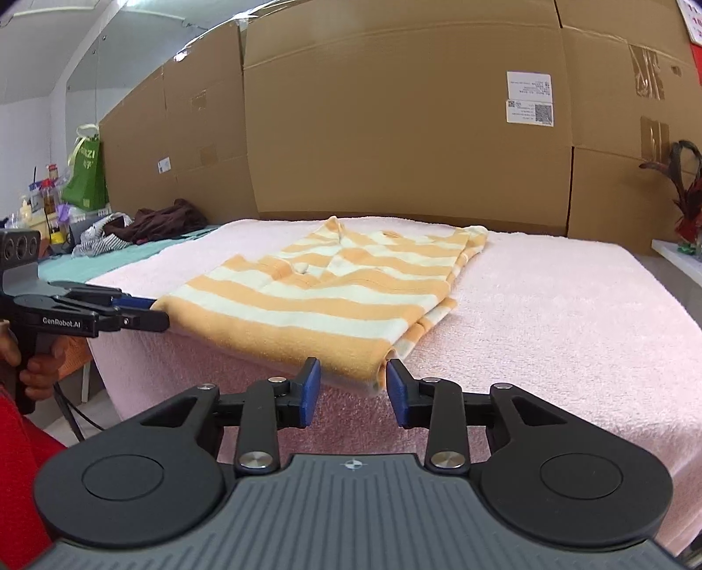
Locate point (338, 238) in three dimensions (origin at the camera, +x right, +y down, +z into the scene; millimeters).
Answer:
(-24, -67, 415)

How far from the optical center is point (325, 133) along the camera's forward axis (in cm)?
54.8

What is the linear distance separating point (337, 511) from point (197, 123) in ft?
2.882

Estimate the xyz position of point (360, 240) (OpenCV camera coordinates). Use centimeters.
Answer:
(0.5, -6.2, 40.2)

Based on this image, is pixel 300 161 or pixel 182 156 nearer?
pixel 300 161

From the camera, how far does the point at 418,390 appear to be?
3.83 inches

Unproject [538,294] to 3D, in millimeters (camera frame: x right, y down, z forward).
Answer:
(163, 3, 265)

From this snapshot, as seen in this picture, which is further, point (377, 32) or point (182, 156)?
point (182, 156)

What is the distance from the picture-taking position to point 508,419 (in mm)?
70

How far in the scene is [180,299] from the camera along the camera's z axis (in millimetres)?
223

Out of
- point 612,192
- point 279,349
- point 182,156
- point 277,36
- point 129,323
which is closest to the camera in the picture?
point 279,349

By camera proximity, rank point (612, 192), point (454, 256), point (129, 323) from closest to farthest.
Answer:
point (129, 323) → point (454, 256) → point (612, 192)

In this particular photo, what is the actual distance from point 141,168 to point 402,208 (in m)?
0.874

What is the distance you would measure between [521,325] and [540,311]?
3.2cm

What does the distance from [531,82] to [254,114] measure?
526 millimetres

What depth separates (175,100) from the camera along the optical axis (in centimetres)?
67.8

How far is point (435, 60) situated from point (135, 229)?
0.790 metres

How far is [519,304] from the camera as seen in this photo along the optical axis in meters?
0.253

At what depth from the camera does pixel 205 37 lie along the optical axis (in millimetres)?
561

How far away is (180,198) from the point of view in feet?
2.660

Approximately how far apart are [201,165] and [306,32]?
42.8cm

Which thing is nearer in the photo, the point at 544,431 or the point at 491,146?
the point at 544,431

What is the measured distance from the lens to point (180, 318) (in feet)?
0.720
